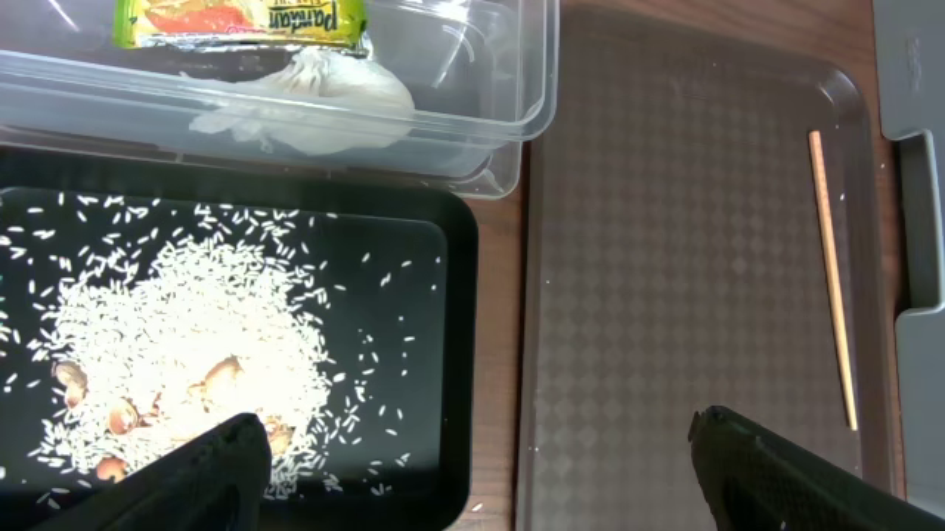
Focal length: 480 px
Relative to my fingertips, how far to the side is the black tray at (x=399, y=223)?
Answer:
1.9 inches left, approximately.
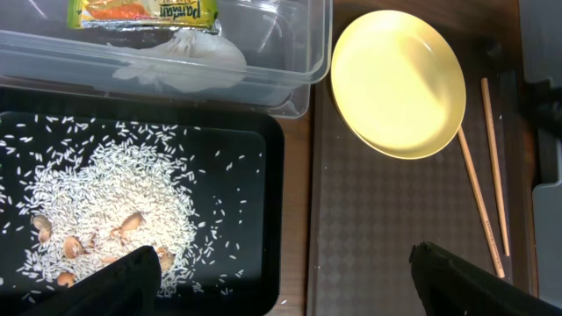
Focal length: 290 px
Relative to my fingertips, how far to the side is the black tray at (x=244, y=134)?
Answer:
1.6 inches left, approximately.
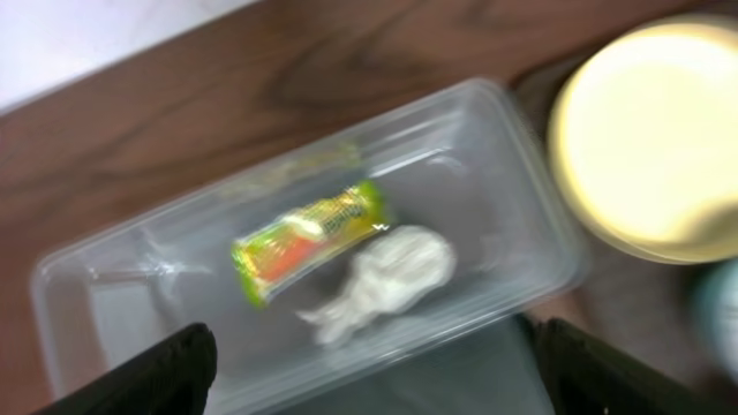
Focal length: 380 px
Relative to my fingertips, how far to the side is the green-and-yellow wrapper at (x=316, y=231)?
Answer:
1.8 inches left, approximately.
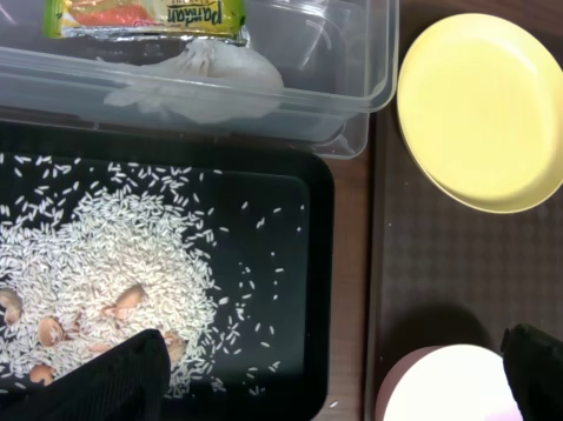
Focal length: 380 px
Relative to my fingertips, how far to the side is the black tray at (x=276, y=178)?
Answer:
1.8 inches left, approximately.
